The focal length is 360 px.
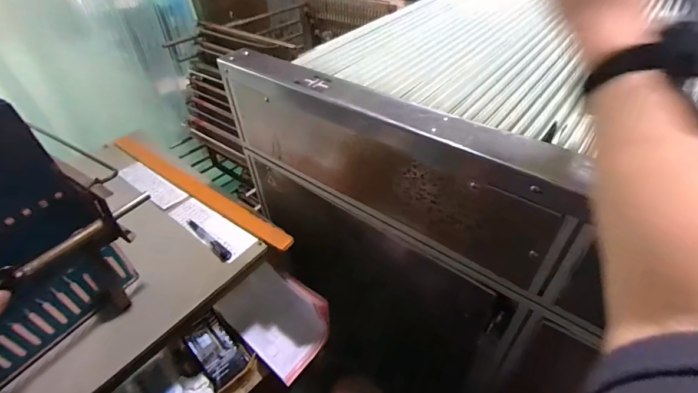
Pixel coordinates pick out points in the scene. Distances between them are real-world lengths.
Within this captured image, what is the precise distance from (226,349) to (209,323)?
6.0cm

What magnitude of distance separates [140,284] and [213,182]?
2.145 ft

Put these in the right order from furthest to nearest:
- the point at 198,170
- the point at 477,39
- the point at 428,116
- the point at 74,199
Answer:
the point at 198,170
the point at 477,39
the point at 74,199
the point at 428,116

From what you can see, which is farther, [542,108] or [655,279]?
[542,108]

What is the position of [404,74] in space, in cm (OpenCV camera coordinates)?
(8.5, -18.8, 55.2)

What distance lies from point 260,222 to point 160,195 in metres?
0.243

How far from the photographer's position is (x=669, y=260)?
0.706 feet

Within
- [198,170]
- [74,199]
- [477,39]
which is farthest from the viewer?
[198,170]

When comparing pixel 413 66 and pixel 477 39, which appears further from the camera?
pixel 477 39

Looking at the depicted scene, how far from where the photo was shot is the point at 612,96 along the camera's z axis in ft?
0.843

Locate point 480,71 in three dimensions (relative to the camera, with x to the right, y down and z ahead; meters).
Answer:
(0.197, -0.188, 0.536)

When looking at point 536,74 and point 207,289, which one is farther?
point 207,289

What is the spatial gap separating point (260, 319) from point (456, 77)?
64.4 cm

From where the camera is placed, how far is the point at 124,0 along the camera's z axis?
53.82 inches

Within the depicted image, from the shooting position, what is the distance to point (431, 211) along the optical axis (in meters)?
0.482

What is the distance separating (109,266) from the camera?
53.2cm

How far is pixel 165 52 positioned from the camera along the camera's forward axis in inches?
59.45

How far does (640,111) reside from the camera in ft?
0.789

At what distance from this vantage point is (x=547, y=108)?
1.495 ft

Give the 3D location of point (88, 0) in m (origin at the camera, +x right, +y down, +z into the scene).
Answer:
(-0.903, -0.679, 1.240)

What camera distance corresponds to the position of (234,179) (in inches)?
50.46

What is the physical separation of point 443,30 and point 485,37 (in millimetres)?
83

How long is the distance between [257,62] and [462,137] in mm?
353
